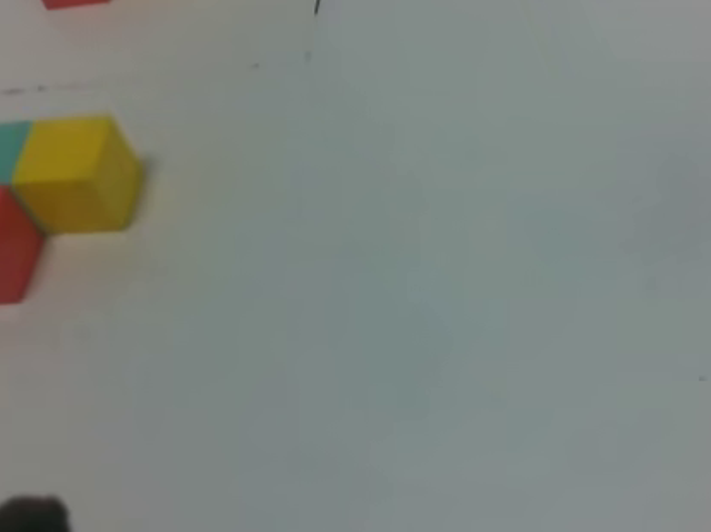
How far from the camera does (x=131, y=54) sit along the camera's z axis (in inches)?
21.00

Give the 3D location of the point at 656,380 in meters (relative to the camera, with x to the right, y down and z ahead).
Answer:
(0.106, 0.040, 0.366)

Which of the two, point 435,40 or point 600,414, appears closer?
point 600,414

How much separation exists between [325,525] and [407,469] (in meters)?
0.034

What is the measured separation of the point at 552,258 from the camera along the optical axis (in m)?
0.406

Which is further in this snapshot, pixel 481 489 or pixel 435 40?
pixel 435 40

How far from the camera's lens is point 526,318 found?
392 mm

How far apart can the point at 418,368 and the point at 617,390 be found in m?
0.073

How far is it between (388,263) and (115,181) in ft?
0.406

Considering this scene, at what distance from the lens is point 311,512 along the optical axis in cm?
36.0

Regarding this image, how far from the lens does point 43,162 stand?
44.1 cm

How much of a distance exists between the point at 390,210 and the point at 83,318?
0.133 meters

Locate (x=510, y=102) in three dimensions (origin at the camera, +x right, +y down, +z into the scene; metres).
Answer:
(0.069, -0.073, 0.462)

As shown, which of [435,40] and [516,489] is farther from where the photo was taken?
[435,40]

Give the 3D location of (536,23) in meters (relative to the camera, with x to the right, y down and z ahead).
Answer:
(0.085, -0.114, 0.489)

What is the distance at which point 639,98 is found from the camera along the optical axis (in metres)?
0.446

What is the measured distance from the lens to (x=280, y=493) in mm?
367

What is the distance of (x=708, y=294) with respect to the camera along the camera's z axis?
1.252 feet

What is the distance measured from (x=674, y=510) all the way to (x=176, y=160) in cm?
26.7

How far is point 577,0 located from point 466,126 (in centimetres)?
9.1

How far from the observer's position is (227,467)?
377 mm
